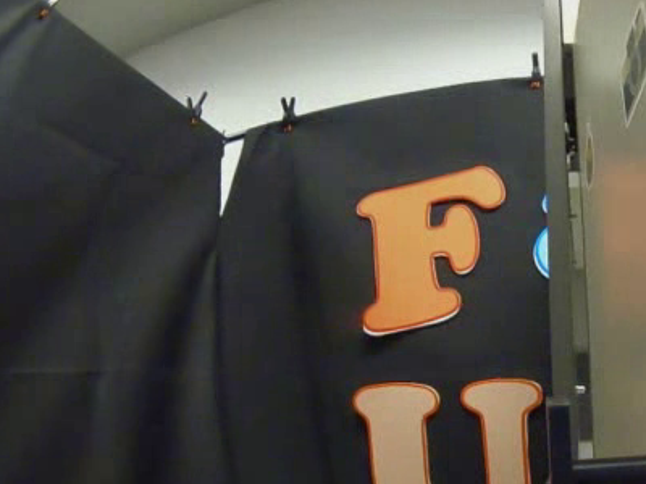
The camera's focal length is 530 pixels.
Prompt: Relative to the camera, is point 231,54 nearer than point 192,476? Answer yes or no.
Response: No

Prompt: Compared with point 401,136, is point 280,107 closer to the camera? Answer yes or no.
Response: No

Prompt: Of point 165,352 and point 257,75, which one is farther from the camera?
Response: Point 257,75

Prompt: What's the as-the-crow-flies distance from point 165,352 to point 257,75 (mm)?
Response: 1103 mm

